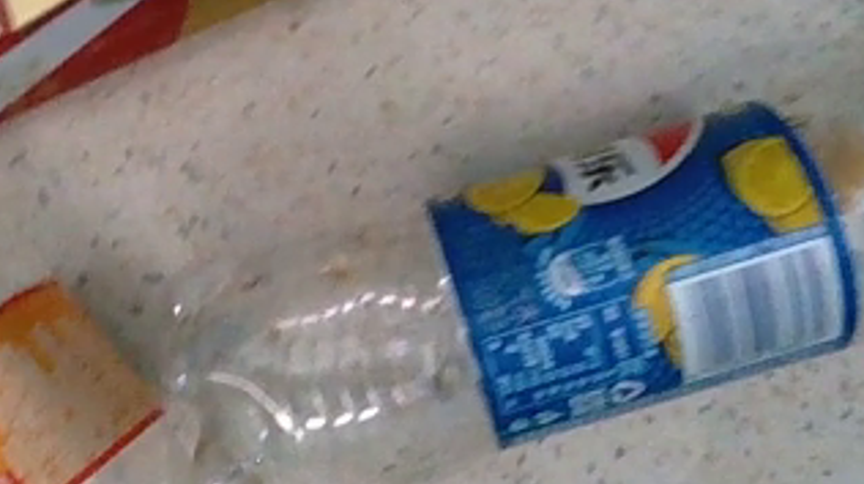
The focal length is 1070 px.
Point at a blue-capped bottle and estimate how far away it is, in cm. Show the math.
Pixel: (739, 242)
Endpoints: (666, 129), (740, 376)
Size in the image = √((740 - 666)² + (376 - 129)²) = 258 px
True size ≈ 5.2 cm
Distance from the camera = focal length × true size / size in the image = 1070 × 5.2 / 258 = 21.6 cm
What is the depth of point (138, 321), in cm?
26.9
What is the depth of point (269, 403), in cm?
20.7
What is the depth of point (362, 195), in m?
0.266
